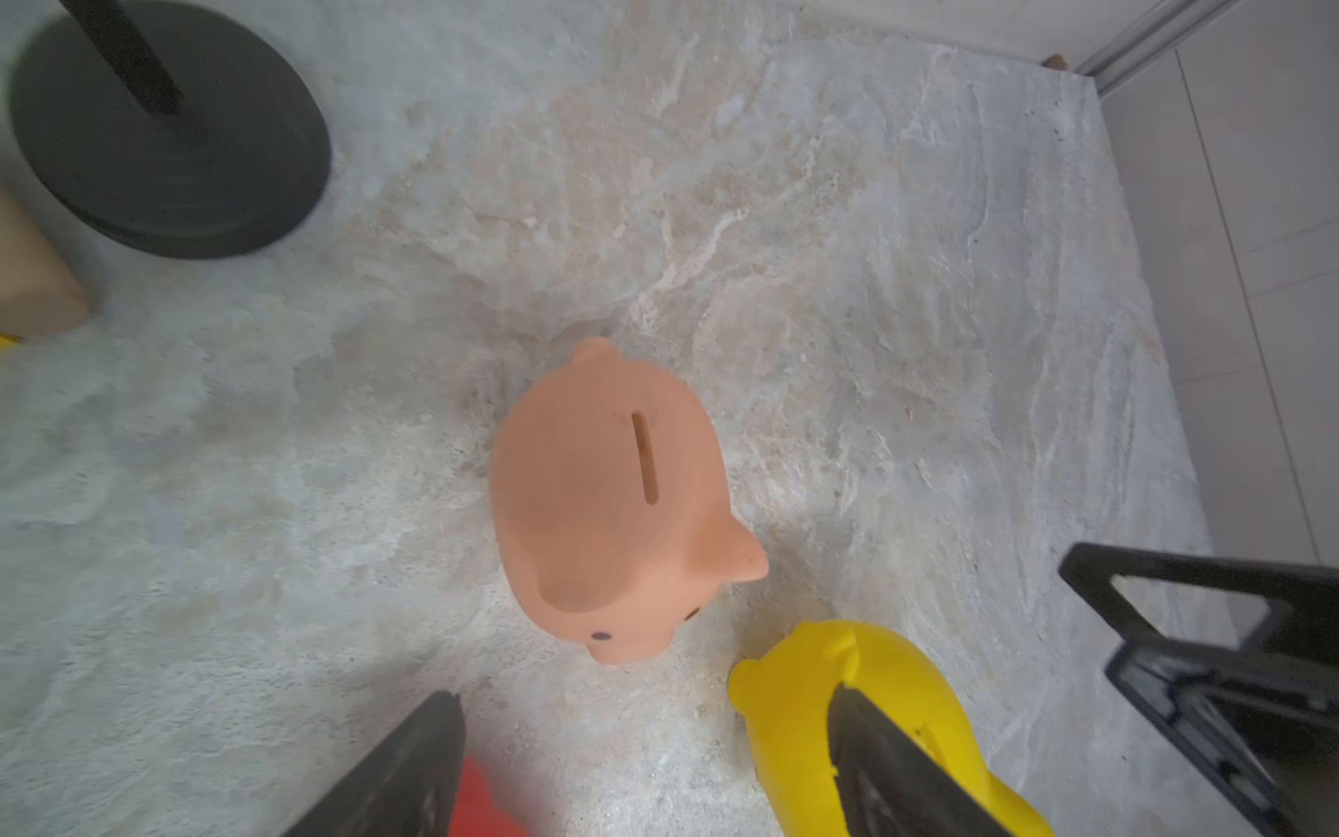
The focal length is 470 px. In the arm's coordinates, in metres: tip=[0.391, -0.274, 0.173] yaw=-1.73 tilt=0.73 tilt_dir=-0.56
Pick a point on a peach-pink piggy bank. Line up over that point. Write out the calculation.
Peach-pink piggy bank: pixel (625, 542)
Spot straight below the gripper: (577, 634)
Gap right in the picture ~ 0.013 m
Gap up in the picture ~ 0.030 m
Picture right, in the arm's axes = (cos(yaw), sin(yaw)) = (cos(-1.73), sin(-1.73)) = (-0.159, -0.987)
Picture up, in the arm's axes = (-sin(yaw), cos(yaw)) = (0.987, -0.159)
Move = gap right * picture right + gap up * picture up = 0.013 * (-0.159, -0.987) + 0.030 * (0.987, -0.159) = (0.028, -0.018) m
Target = tip + move = (0.391, -0.274) + (0.028, -0.018) = (0.419, -0.292) m
Distance to move = sqrt(0.028**2 + (-0.018)**2) = 0.033 m
Lined up before moving (within 0.02 m)? 0.033 >= 0.02, so no
